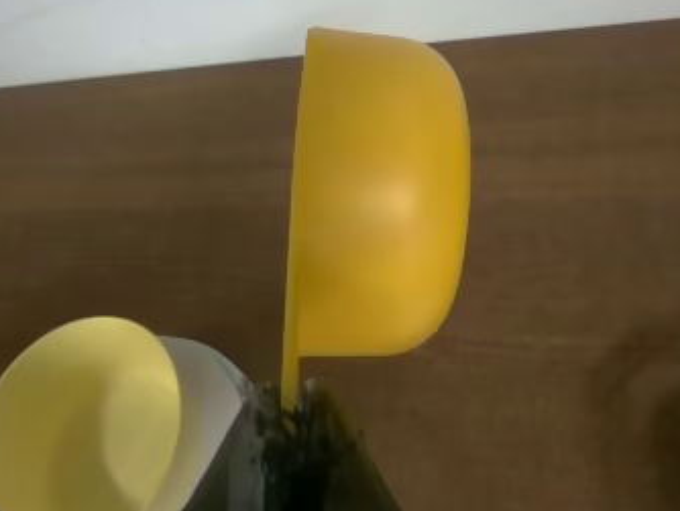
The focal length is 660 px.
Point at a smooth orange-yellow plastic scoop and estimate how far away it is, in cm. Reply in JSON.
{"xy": [381, 143], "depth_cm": 10.0}
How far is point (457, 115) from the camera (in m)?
0.108
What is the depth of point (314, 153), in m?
0.098
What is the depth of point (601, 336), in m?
0.354
